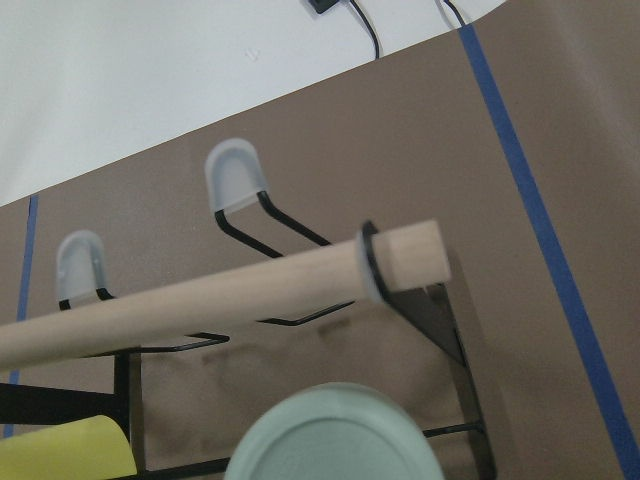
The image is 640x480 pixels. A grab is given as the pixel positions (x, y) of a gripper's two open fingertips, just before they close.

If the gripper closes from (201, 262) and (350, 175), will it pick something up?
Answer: Yes

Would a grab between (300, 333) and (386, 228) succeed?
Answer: No

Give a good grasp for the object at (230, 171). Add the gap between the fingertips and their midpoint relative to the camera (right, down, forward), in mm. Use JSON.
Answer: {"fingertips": [[233, 262], [313, 171]], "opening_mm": 45, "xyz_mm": [-17, -9, 173]}

